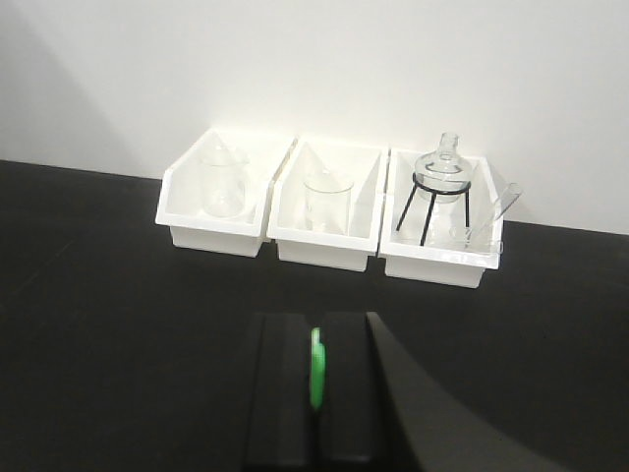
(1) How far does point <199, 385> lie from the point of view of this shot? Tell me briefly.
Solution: Estimated at 20.4 in.
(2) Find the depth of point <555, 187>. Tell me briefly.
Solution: Maybe 32.1 in.
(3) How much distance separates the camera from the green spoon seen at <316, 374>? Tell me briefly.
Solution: Roughly 3.6 in.
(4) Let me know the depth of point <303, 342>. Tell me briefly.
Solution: Somewhere near 4.0 in.
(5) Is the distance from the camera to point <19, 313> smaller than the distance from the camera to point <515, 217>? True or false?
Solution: true
